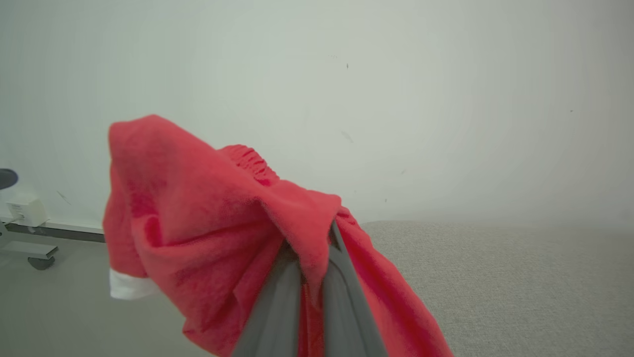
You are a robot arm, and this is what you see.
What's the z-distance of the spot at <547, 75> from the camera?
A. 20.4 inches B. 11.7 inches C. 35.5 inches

A

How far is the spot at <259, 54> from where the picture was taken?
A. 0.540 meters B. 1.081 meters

A

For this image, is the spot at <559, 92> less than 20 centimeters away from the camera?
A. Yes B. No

B

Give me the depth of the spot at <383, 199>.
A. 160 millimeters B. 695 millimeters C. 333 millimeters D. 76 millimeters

B

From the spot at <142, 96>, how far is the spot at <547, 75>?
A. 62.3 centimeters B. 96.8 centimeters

B

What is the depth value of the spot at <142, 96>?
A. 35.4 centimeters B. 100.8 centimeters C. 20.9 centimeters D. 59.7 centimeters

D

